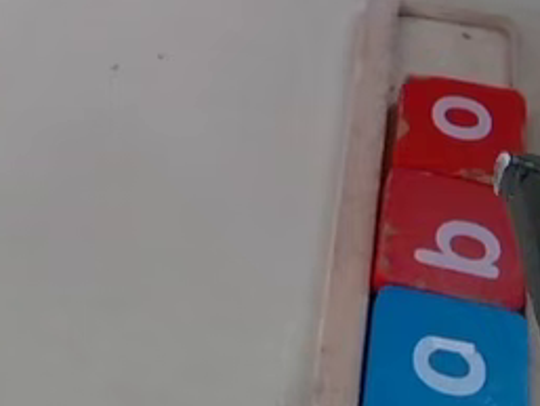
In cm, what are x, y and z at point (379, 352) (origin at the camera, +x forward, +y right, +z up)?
(17.7, 2.1, -3.0)

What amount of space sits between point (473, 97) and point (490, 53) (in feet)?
0.08

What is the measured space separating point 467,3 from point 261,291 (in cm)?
11.6

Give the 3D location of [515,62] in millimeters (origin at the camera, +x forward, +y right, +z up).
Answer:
(234, 66, 39)

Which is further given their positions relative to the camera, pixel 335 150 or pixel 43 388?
pixel 335 150

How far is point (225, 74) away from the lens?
22.0cm

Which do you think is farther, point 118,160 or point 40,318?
point 118,160

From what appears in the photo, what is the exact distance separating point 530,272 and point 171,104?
0.413 ft

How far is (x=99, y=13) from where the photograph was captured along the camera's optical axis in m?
0.23

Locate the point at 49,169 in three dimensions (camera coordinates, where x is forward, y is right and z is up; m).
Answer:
(0.196, -0.054, 0.008)

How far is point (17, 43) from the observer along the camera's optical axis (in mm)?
217

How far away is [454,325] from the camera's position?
0.18 meters

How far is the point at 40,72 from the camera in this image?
0.21m

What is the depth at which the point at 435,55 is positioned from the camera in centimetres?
23.2

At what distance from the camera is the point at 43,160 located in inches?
7.76

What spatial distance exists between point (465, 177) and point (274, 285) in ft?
0.17

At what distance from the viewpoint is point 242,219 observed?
0.641ft

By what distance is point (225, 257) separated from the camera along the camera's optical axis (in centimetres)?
18.9

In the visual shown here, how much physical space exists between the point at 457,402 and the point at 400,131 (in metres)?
0.07

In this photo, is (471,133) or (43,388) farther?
(471,133)

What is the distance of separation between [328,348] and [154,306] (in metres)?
0.04
